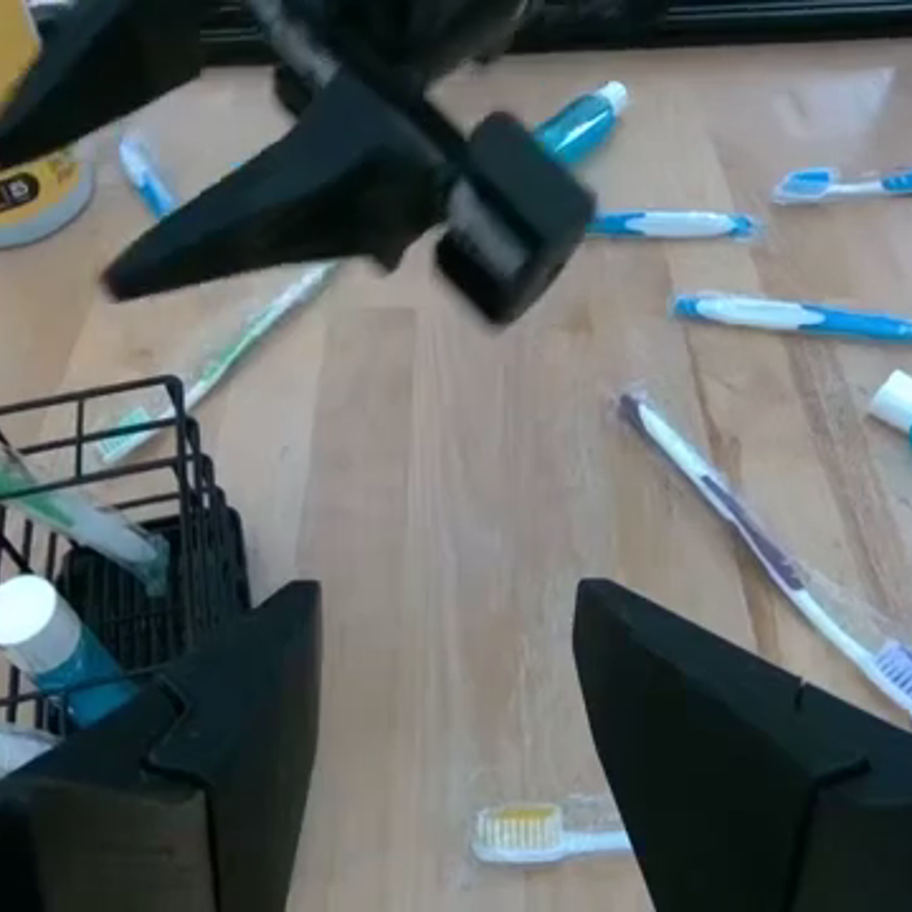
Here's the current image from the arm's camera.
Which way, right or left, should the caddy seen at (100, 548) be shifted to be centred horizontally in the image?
Right.
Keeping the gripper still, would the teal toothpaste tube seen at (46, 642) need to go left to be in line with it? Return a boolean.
False
